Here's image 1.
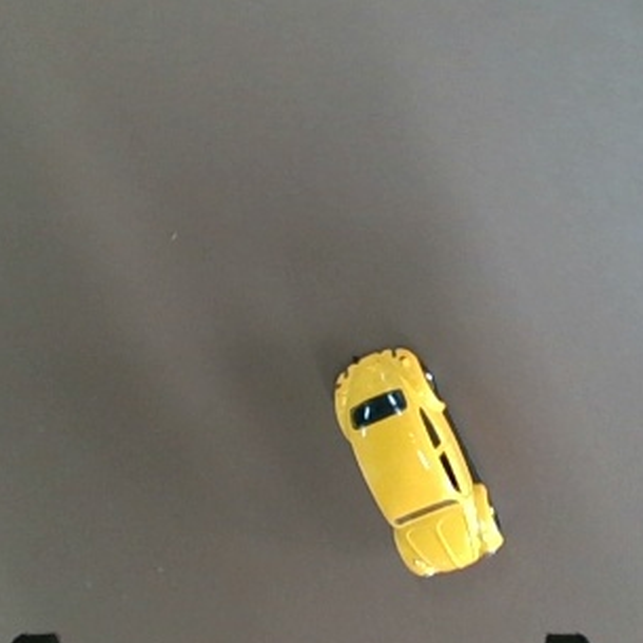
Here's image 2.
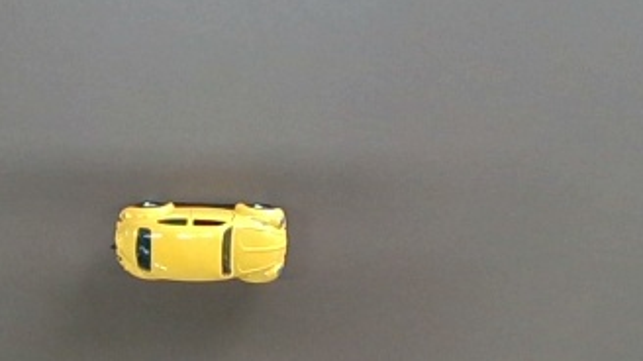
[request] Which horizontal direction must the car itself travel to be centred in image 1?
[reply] left
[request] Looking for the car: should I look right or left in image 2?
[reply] left
